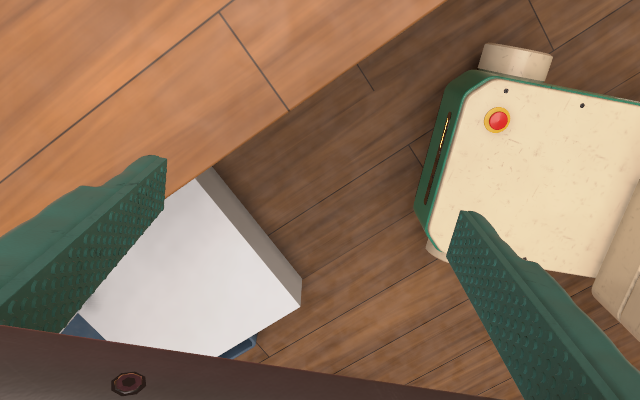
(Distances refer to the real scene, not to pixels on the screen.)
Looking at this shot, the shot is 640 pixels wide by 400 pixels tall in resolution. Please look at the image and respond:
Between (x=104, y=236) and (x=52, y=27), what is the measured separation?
23.8 cm

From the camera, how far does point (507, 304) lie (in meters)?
0.15

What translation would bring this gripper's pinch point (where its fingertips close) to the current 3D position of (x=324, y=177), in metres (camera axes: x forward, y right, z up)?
(0.917, 0.014, 0.058)

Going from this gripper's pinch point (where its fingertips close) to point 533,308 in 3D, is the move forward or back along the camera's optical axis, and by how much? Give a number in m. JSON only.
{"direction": "back", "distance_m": 0.071}

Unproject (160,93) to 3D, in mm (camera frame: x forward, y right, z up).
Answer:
(327, -111, 74)

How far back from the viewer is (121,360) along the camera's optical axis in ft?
0.23

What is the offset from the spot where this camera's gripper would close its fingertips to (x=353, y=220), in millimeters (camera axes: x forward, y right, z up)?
(956, 87, -47)

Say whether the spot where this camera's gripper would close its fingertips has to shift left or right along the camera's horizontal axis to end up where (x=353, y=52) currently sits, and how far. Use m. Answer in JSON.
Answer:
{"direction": "right", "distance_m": 0.026}

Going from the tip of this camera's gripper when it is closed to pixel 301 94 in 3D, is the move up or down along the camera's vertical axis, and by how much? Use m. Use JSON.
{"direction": "up", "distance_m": 0.078}

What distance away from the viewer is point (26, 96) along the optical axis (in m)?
0.33

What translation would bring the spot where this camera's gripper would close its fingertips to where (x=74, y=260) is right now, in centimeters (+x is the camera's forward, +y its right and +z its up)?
(-8.3, -6.2, -1.2)

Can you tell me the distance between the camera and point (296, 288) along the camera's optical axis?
1.14m

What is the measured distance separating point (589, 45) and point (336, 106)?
22.24 inches

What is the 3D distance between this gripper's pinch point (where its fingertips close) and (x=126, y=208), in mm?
80

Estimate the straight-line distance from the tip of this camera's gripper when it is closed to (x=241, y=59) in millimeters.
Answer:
158

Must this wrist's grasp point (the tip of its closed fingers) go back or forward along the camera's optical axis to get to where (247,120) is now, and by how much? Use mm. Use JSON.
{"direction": "forward", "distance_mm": 126}

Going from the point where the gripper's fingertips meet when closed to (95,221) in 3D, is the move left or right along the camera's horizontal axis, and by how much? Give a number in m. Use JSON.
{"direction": "left", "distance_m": 0.061}

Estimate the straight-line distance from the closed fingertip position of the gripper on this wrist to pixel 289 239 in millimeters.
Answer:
981

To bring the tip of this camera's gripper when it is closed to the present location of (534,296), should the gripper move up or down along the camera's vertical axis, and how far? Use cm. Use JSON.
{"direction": "down", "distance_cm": 2.5}

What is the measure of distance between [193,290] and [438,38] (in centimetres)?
78.5
